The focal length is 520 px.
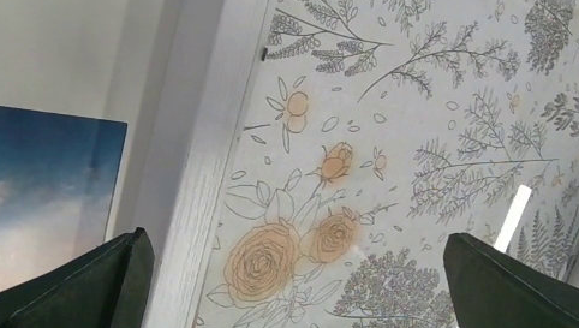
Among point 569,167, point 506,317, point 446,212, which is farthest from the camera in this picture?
point 569,167

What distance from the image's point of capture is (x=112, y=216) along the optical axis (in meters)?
0.176

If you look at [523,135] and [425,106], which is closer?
[425,106]

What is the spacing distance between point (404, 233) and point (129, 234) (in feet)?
0.606

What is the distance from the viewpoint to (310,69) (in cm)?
21.1

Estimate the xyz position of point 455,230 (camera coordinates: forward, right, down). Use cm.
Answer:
(31.8, 10.4, 4.1)

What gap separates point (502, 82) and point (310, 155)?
5.67 inches

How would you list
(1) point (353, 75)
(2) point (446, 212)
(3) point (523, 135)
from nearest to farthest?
(1) point (353, 75), (2) point (446, 212), (3) point (523, 135)

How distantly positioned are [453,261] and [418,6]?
140mm

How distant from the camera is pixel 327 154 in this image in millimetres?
231

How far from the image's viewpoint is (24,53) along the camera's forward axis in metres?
0.146

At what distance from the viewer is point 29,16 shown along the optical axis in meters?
0.144

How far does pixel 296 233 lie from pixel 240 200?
0.038 metres

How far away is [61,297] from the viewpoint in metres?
0.095

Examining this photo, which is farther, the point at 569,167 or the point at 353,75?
the point at 569,167

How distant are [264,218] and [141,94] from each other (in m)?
0.079

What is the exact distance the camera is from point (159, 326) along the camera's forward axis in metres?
0.170

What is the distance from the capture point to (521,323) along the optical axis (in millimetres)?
96

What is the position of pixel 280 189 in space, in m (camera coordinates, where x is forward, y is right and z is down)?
(0.221, -0.004, 0.011)

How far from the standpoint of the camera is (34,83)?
0.149 meters

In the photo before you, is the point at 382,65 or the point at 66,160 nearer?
the point at 66,160

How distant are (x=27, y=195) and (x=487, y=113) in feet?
0.799

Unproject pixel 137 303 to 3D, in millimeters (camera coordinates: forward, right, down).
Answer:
(136, -40, 37)
